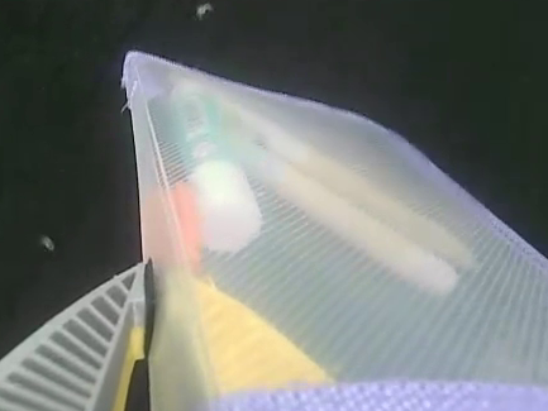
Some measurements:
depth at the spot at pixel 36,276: 24 cm
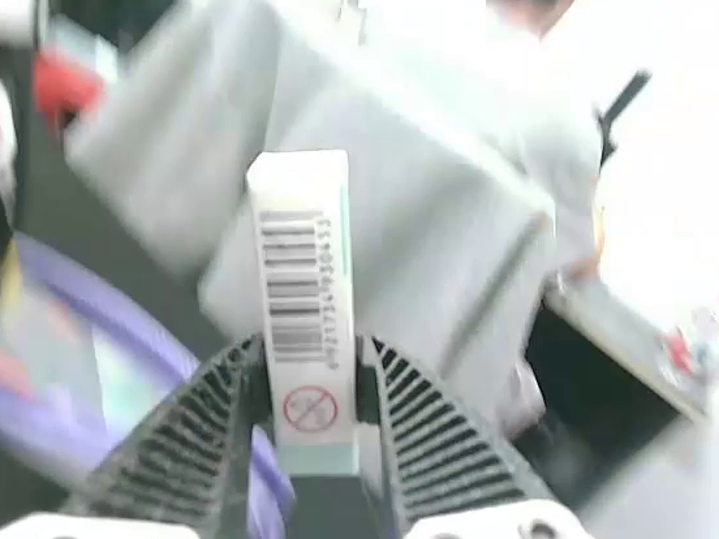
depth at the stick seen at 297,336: 12 cm
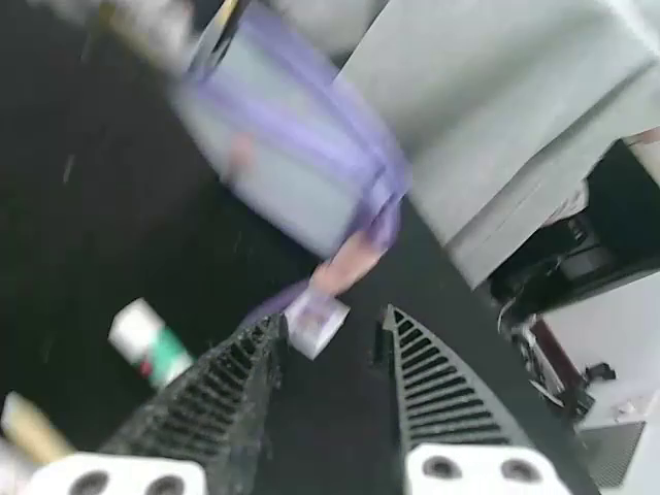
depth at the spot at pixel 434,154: 66 cm
